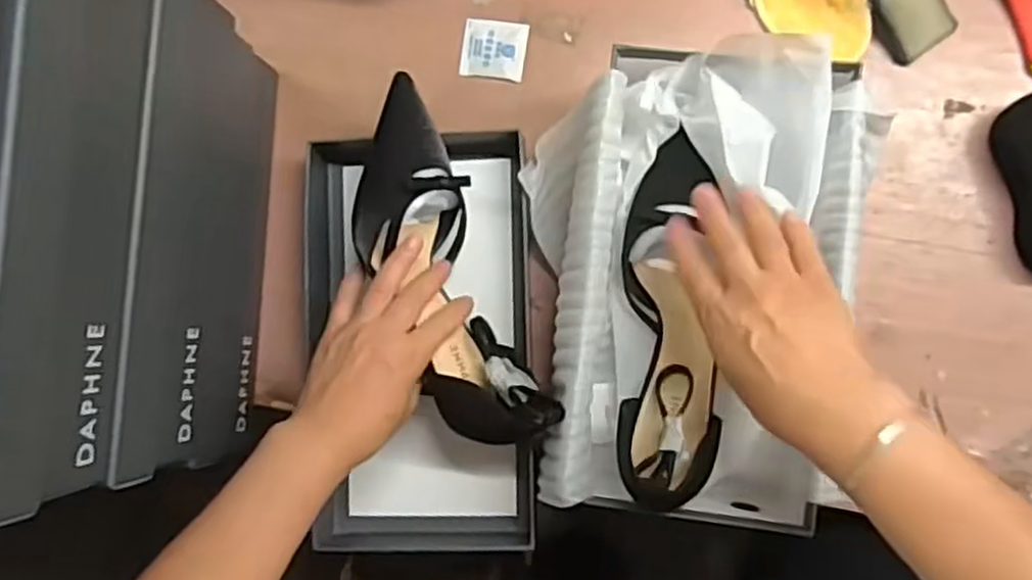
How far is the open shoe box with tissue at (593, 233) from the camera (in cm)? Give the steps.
Opposite edges: (728, 37), (731, 526)
Actual span across the view ≈ 33.1 cm
Span in the image = √((731 − 728)² + (526 − 37)²) = 489 px
Focal length ≈ 790 px
Distance = focal length × actual span ÷ span in the image = 790 × 33.1 ÷ 489 = 53.5 cm
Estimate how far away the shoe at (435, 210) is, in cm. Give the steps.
Opposite edges: (390, 83), (533, 439)
Actual span across the view ≈ 27.3 cm
Span in the image = √((533 − 390)² + (439 − 83)²) = 384 px
Distance = focal length × actual span ÷ span in the image = 790 × 27.3 ÷ 384 = 56.2 cm
